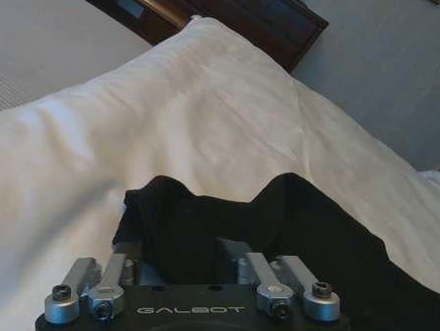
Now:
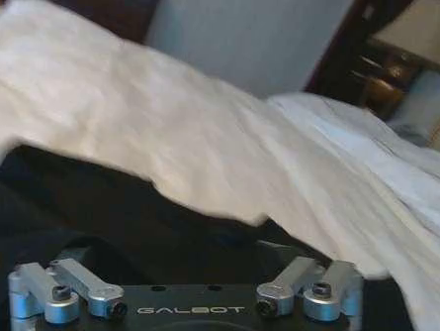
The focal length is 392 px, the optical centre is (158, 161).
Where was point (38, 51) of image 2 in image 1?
[236, 74]
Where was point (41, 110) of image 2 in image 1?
[261, 135]
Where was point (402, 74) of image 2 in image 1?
out of view
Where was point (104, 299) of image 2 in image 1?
moved
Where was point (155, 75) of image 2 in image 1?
[330, 122]
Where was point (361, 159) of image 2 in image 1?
out of view
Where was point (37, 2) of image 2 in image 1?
[217, 24]
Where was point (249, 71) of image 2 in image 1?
[386, 134]
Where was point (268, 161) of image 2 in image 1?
out of view
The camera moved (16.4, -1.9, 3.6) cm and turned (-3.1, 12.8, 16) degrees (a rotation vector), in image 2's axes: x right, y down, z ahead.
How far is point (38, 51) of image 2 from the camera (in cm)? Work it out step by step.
Match in image 1: (236, 74)
Lens distortion: small
Corrected for the turn = (236, 74) rotated by (3.1, -12.8, -16) degrees = (119, 47)
Shift in x = 119 - 38 = 81 px
Pixels from centre = 119 - 158 = -39 px
Depth = (focal length * move right - pixels from centre * move ahead) / shift = (392 * 16.4 - (-39) * 3.6) / 81 = (6428.8 - (-140.4)) / 81 = 6569.2 / 81 = 81.1 cm
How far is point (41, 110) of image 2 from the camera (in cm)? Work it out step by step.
Match in image 1: (261, 135)
Lens distortion: small
Corrected for the turn = (261, 135) rotated by (3.1, -12.8, -16) degrees = (159, 100)
Shift in x = 159 - 41 = 118 px
Pixels from centre = 159 - 158 = 1 px
Depth = (focal length * move right - pixels from centre * move ahead) / shift = (392 * 16.4 - 1 * 3.6) / 118 = (6428.8 - 3.6) / 118 = 6425.2 / 118 = 54.5 cm
